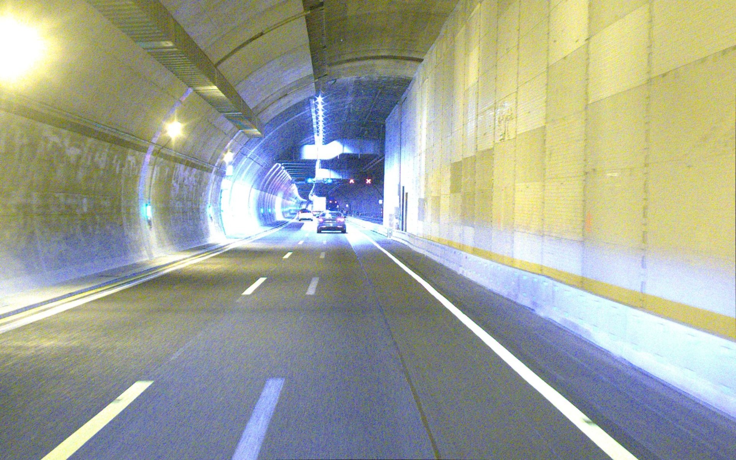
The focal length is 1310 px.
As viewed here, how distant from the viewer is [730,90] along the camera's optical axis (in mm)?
12910

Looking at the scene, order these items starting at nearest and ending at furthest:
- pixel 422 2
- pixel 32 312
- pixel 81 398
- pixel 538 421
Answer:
pixel 538 421 < pixel 81 398 < pixel 32 312 < pixel 422 2

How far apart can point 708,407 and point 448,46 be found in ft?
137

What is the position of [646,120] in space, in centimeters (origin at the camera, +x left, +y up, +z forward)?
(-354, 132, 1660)

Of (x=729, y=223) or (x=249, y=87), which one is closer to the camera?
(x=729, y=223)

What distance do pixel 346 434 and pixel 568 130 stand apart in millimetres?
14517

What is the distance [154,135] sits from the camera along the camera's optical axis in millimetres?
35460

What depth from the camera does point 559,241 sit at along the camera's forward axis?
918 inches

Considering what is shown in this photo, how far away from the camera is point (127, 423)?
9.46 metres

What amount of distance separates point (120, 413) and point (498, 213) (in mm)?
23760

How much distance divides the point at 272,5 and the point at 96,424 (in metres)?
24.9

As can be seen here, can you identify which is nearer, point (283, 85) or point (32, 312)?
point (32, 312)

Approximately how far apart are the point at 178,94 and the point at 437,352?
21.9m

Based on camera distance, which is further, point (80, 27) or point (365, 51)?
point (365, 51)

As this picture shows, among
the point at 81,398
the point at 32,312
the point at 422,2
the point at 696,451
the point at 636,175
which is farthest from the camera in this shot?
the point at 422,2

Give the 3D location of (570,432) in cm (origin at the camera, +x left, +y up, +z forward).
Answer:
(-142, -143, 910)

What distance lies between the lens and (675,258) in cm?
1494

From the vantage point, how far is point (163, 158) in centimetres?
3861

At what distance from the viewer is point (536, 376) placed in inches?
483

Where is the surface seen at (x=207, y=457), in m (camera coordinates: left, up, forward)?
(0.97, -1.42, 8.09)

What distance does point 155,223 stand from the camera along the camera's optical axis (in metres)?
38.1

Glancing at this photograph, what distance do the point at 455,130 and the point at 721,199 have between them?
34520mm

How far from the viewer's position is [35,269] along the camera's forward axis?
22932mm
